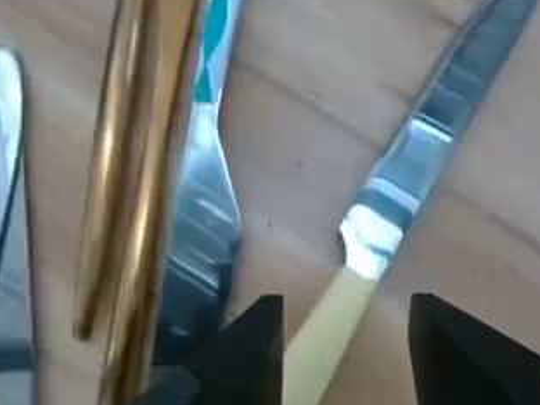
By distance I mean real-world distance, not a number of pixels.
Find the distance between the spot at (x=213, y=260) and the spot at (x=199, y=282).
About 0.007 m.
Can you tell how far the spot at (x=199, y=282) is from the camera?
About 0.147 m.
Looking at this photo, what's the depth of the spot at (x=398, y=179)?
About 0.154 m.
